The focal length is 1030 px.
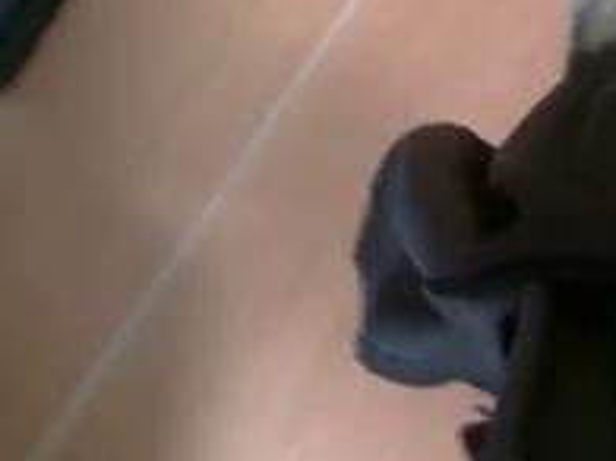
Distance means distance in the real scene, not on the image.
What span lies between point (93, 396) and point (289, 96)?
23.3 cm

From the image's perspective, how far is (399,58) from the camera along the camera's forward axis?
0.707m

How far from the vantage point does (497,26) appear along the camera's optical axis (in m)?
0.698

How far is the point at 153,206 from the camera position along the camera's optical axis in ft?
2.390

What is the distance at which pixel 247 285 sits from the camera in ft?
2.352

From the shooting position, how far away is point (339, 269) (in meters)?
0.707

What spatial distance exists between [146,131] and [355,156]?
138 mm

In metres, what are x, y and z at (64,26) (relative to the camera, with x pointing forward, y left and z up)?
(0.741, 0.153, 0.136)

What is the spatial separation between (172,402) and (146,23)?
9.89 inches

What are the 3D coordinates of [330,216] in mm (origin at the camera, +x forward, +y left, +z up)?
(711, -18, 10)

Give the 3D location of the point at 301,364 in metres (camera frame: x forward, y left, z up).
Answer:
(0.711, 0.000, -0.088)

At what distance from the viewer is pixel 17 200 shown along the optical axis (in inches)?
29.26

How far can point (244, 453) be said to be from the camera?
2.345 feet

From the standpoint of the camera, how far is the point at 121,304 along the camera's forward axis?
730mm

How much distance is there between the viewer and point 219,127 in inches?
28.48
